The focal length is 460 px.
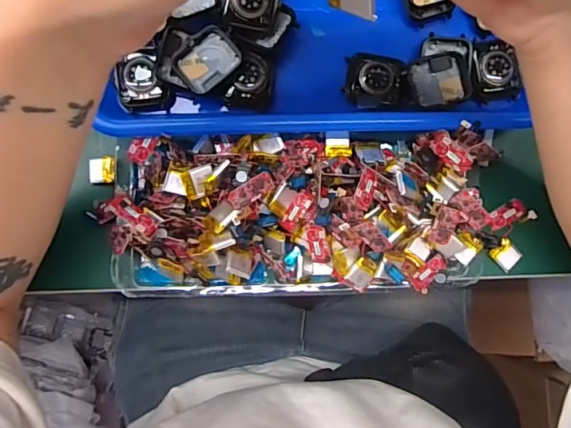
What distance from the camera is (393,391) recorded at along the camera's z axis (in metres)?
0.37

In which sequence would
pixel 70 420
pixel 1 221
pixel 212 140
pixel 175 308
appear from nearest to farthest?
pixel 1 221
pixel 212 140
pixel 175 308
pixel 70 420

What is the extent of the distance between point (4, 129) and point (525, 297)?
2.624 ft

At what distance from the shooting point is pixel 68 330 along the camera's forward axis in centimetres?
84.4

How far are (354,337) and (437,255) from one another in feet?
0.76

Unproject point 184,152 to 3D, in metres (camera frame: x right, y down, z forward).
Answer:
(-0.069, -0.042, 0.319)

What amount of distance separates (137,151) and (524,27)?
0.781ft

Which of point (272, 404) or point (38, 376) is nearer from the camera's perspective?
point (272, 404)

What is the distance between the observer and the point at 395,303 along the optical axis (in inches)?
21.56

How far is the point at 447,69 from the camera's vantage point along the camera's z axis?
31.7cm

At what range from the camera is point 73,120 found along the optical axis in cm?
21.0

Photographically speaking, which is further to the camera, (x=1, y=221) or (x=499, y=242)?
(x=499, y=242)

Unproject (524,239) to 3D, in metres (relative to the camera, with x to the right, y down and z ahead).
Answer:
(0.182, 0.020, 0.335)

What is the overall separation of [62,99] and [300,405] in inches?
10.43

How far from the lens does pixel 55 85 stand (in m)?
0.19

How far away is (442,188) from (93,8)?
0.25 meters

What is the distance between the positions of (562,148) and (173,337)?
42.0cm

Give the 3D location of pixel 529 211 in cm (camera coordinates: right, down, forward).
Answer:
(18.7, -0.2, 33.8)

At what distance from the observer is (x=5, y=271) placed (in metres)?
0.26

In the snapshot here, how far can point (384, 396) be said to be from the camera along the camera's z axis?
0.36 metres

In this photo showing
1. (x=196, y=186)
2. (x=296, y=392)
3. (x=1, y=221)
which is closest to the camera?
(x=1, y=221)

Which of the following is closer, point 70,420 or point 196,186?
point 196,186

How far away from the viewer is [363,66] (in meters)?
0.32
